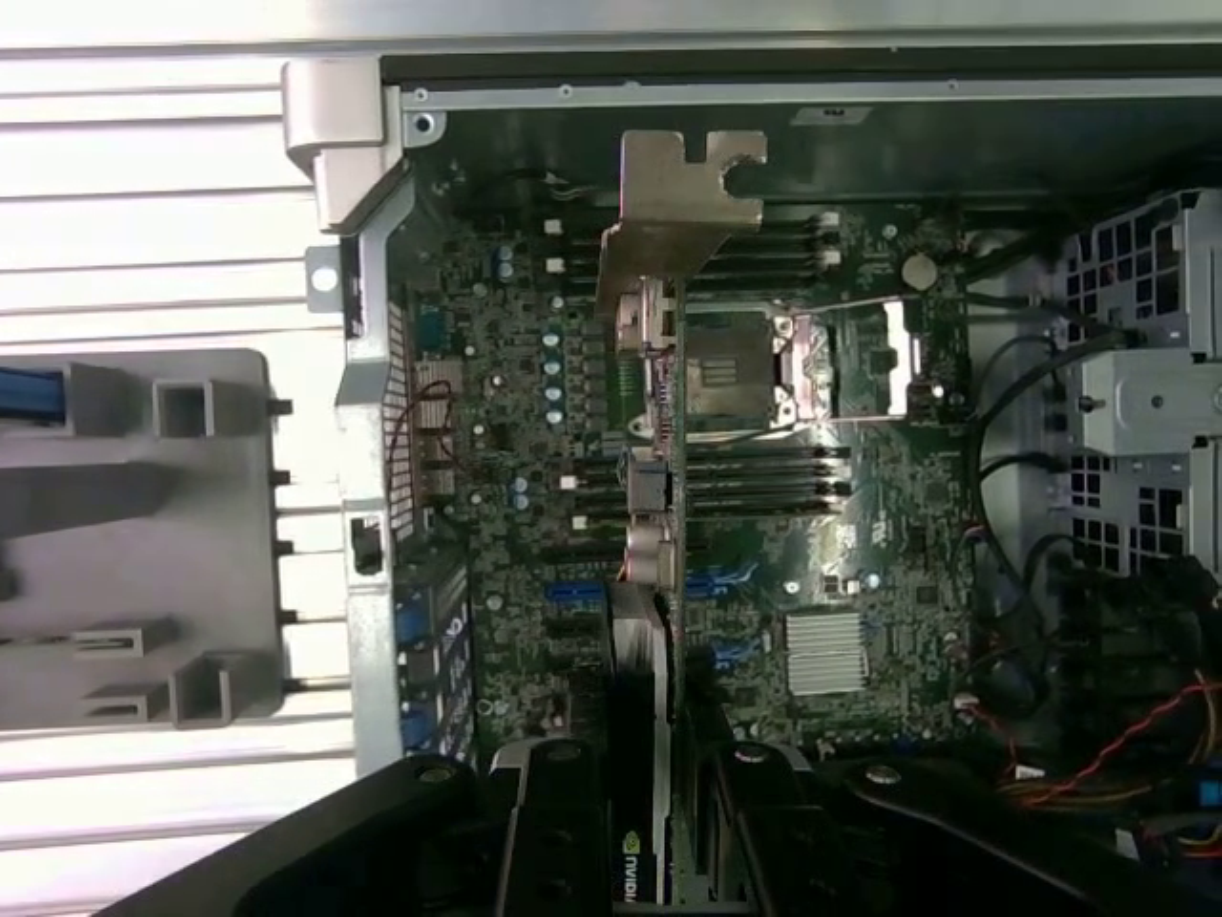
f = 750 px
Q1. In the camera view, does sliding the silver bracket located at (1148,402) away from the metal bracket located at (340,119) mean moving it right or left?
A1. Right

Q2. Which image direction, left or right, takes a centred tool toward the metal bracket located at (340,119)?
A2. Left

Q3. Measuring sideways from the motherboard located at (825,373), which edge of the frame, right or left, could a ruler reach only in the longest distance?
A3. Left

